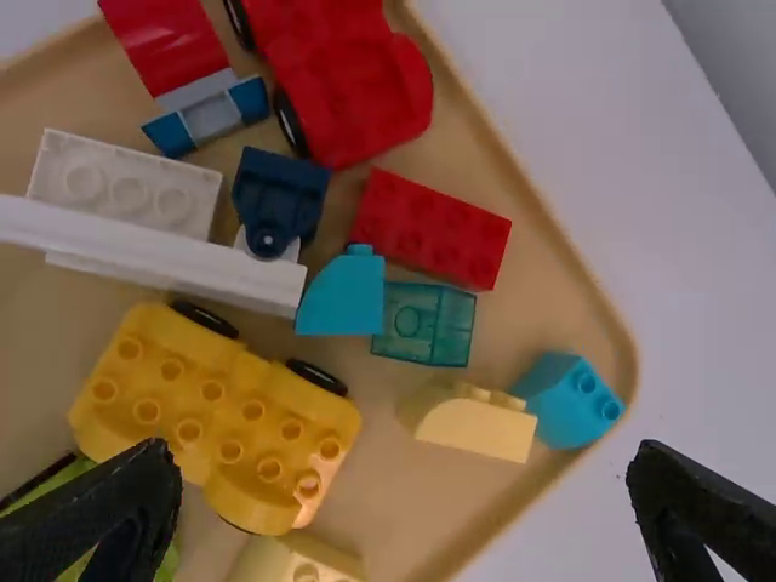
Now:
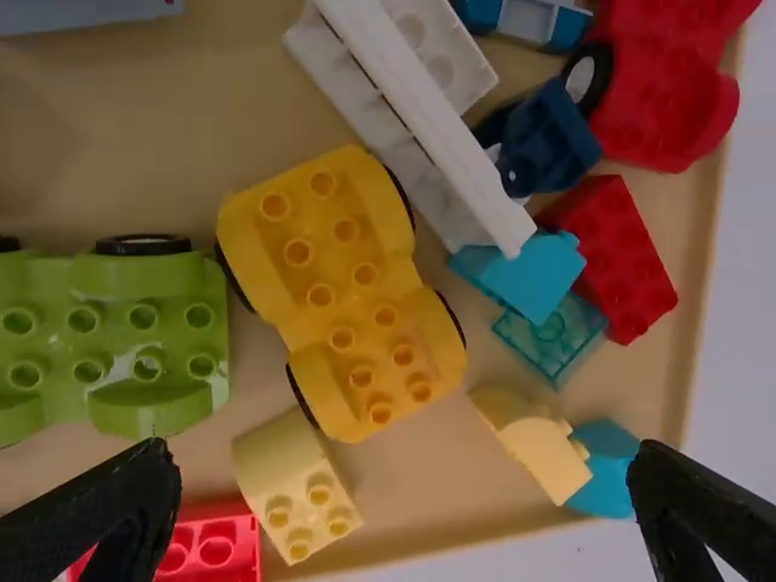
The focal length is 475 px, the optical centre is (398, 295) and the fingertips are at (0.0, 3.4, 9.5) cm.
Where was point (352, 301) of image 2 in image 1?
[217, 416]
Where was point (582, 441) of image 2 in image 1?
[516, 393]
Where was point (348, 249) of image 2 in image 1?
[182, 381]
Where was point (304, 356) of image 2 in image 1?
[210, 485]
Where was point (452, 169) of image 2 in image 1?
[200, 276]
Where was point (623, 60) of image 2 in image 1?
[297, 90]
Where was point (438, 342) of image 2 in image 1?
[311, 402]
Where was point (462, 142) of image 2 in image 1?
[195, 251]
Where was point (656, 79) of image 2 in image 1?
[338, 81]
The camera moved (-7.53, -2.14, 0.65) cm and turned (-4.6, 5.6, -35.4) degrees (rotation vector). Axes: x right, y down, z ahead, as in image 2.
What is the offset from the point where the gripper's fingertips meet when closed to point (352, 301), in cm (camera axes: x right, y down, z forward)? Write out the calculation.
Same point in image 1: (217, 416)
Lens distortion: small
Corrected for the turn = (217, 416) rotated by (4.6, -5.6, 35.4) degrees = (138, 238)
Parallax in x = 138 − 352 = -214 px
Pixels from centre = 138 − 398 = -260 px
Depth = (focal length × move right − pixels from centre × move ahead) ÷ parallax = (475 × (-7.53) − (-260) × 0.65) ÷ (-214) = (-3576.75 − (-169)) ÷ (-214) = -3407.75 ÷ (-214) = 15.9 cm
Right of the camera = (x − centre x) × depth ÷ focal length = (352 − 398) × 15.9 ÷ 475 = -1.5 cm
Down from the camera = (y − centre y) × depth ÷ focal length = (301 − 295) × 15.9 ÷ 475 = 0.2 cm
Offset = (right, down, depth) − fingertips = (-1.5, 0.2, 15.9) − (0.0, 3.4, 9.5) = (-1.5, -3.2, 6.4) cm
Would the fingertips close on that exact spot? no
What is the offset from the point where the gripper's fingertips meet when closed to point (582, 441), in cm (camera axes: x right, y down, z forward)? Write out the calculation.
Same point in image 1: (516, 393)
Lens distortion: small
Corrected for the turn = (516, 393) rotated by (4.6, -5.6, 35.4) degrees = (404, 390)
Parallax in x = 404 − 582 = -178 px
Pixels from centre = 404 − 398 = 6 px
Depth = (focal length × move right − pixels from centre × move ahead) ÷ parallax = (475 × (-7.53) − 6 × 0.65) ÷ (-178) = (-3576.75 − 3.9) ÷ (-178) = -3580.65 ÷ (-178) = 20.1 cm
Right of the camera = (x − centre x) × depth ÷ focal length = (582 − 398) × 20.1 ÷ 475 = 7.8 cm
Down from the camera = (y − centre y) × depth ÷ focal length = (441 − 295) × 20.1 ÷ 475 = 6.2 cm
Offset = (right, down, depth) − fingertips = (7.8, 6.2, 20.1) − (0.0, 3.4, 9.5) = (7.8, 2.8, 10.6) cm
Would the fingertips close on that exact spot? no
